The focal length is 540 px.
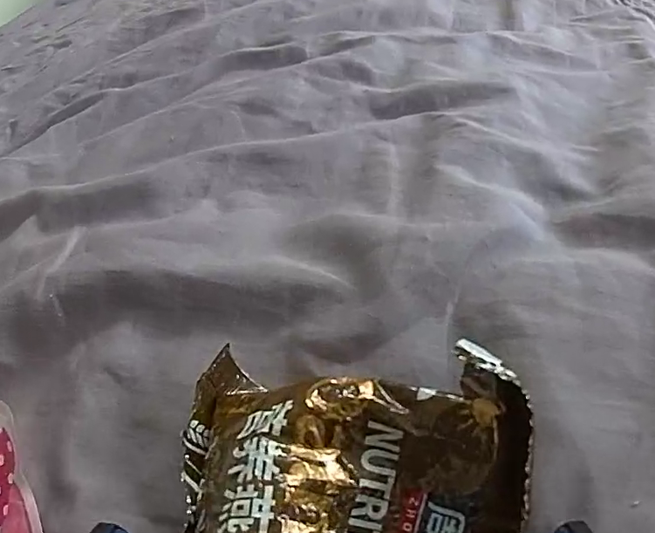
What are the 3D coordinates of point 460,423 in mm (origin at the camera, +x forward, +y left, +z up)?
(102, -27, -31)

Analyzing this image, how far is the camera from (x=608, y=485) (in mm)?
108

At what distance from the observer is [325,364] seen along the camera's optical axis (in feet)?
0.468

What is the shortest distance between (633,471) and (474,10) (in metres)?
0.322

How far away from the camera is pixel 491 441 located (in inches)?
3.88

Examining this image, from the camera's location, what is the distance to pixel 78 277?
16.9cm

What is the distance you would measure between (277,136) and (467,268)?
0.109 meters

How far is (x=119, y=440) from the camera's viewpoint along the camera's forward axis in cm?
13.4

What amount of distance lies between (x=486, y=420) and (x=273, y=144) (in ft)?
0.508

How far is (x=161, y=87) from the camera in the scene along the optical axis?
11.21 inches

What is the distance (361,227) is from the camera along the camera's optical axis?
6.89 inches

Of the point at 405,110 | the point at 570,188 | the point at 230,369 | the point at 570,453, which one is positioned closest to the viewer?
the point at 570,453

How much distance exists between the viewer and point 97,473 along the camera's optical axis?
5.04 inches

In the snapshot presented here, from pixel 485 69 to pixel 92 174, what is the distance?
0.196m

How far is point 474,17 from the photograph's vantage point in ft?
1.069

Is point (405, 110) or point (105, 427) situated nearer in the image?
point (105, 427)

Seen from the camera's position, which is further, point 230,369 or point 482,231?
point 482,231

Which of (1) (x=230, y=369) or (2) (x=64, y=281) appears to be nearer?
(1) (x=230, y=369)

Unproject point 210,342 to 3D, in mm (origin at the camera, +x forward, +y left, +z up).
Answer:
(152, 34, -21)

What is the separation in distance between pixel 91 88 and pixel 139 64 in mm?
34

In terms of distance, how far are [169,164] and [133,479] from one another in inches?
5.30

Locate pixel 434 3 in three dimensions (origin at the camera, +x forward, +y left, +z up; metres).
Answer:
(0.338, -0.071, 0.187)

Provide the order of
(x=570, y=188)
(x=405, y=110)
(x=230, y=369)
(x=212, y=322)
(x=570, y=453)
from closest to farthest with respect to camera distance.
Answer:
(x=570, y=453)
(x=230, y=369)
(x=212, y=322)
(x=570, y=188)
(x=405, y=110)
